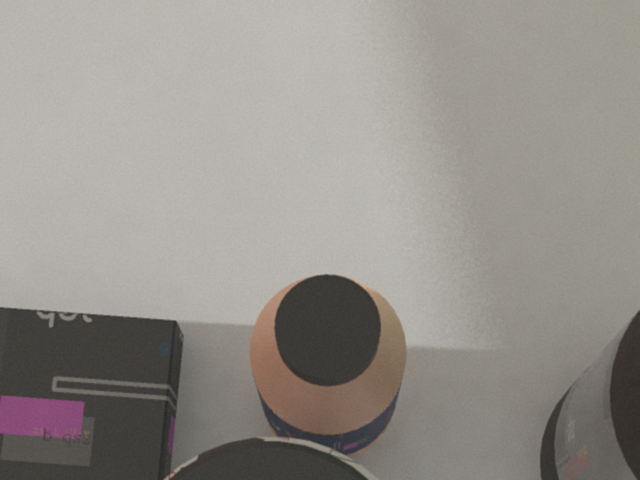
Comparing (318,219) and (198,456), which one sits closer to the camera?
(198,456)

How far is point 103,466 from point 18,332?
0.180 ft

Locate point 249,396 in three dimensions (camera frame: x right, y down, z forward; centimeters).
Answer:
(-2.5, 5.6, 57.9)

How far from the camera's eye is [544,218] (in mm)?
594

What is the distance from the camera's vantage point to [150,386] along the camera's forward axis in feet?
1.80

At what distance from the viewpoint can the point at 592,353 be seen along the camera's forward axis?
581 mm

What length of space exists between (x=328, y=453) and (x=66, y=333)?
155mm

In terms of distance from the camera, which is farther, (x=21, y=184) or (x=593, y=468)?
(x=21, y=184)

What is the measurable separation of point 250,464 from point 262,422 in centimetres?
15.0

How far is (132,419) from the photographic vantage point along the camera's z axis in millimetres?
546

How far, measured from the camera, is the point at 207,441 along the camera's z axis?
57.5 centimetres

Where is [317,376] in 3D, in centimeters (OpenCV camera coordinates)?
(-0.1, 3.8, 45.3)

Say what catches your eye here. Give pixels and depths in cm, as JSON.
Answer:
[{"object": "bottle", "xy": [329, 362], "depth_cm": 45.4}]

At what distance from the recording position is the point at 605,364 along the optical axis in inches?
17.59

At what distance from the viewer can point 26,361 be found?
0.55m

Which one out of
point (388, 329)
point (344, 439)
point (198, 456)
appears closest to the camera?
point (198, 456)

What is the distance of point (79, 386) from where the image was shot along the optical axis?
54.9cm
